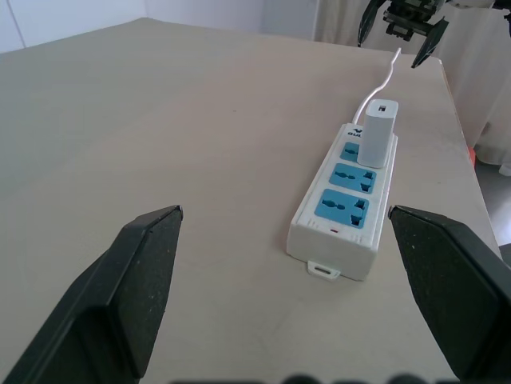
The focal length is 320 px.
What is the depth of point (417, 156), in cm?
35.1
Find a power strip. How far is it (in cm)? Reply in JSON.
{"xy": [344, 200], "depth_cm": 22.4}
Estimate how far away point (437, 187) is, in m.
0.306
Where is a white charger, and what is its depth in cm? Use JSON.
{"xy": [378, 135], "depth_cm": 24.4}
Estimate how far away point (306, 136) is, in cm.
37.0
